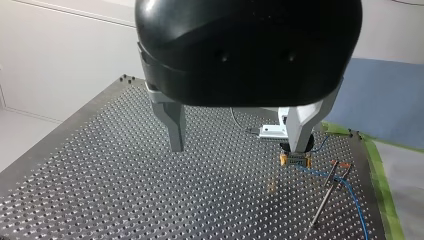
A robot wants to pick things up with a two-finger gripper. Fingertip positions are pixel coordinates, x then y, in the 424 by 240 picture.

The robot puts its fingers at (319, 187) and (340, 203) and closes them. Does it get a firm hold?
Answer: Yes

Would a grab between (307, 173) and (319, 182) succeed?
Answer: No

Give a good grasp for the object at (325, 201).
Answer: [[322, 191], [336, 200]]

